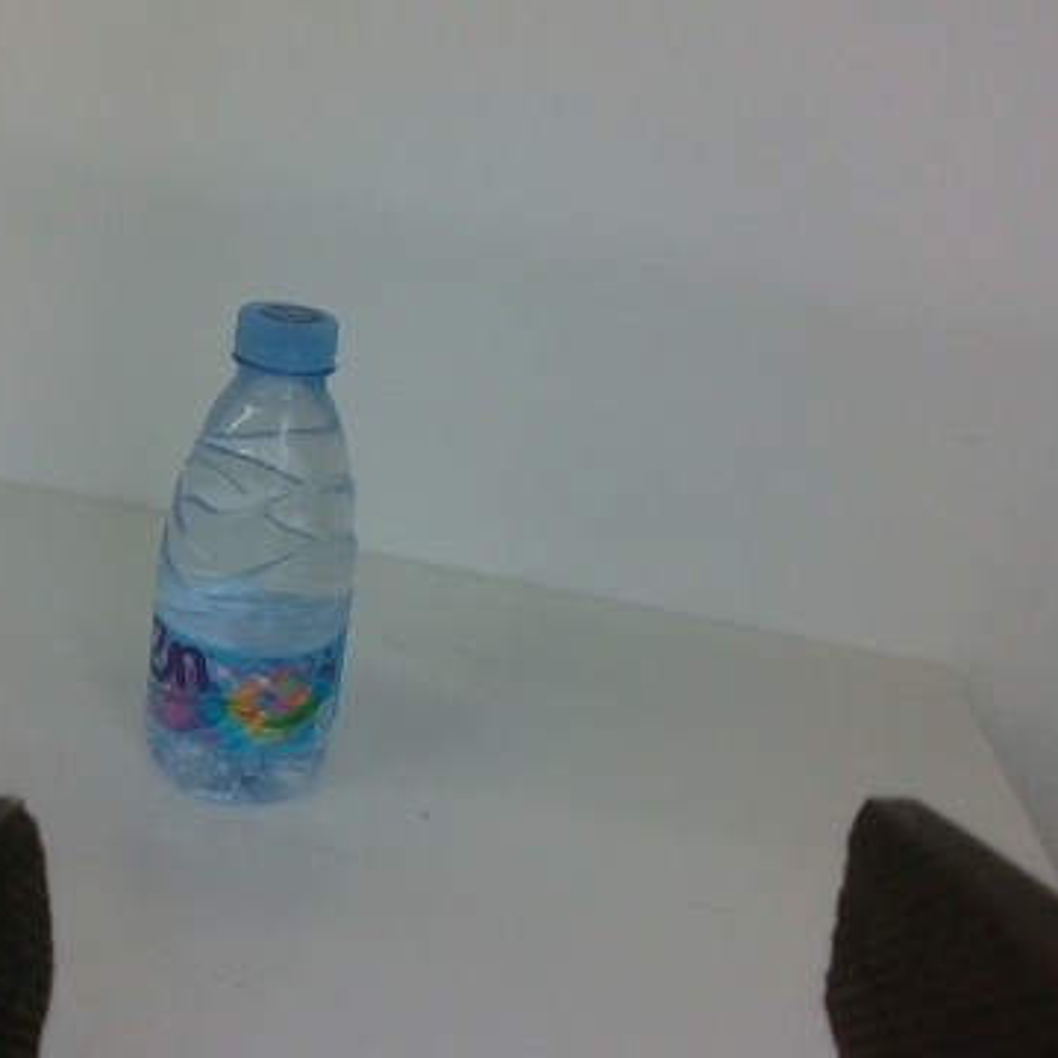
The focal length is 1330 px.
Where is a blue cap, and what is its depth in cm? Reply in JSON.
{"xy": [286, 333], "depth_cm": 40.7}
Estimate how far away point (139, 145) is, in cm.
62.4
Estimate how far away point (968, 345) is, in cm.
61.2
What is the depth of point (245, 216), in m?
0.63
